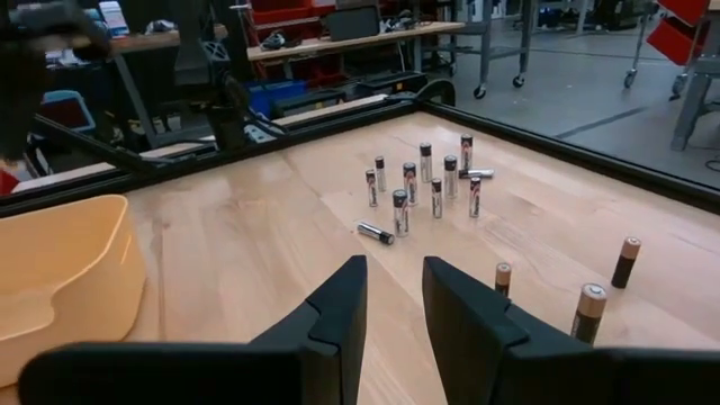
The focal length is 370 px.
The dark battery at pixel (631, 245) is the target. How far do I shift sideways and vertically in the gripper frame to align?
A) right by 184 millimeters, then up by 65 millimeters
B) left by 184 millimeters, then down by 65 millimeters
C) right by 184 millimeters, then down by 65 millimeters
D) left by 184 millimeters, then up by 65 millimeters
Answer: C) right by 184 millimeters, then down by 65 millimeters
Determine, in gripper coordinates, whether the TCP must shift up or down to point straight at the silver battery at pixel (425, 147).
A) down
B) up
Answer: A) down
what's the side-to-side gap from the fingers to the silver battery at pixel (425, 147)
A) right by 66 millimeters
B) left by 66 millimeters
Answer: A) right by 66 millimeters
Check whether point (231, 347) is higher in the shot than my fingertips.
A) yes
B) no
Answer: B) no
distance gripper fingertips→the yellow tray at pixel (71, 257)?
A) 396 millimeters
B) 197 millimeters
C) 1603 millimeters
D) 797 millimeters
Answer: A) 396 millimeters
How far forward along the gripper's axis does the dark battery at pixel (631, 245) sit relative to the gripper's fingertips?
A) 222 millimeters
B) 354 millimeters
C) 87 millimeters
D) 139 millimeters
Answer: D) 139 millimeters
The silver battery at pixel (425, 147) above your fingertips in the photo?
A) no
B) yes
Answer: B) yes
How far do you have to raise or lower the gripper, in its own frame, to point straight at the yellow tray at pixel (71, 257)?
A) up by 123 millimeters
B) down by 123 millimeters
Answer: B) down by 123 millimeters
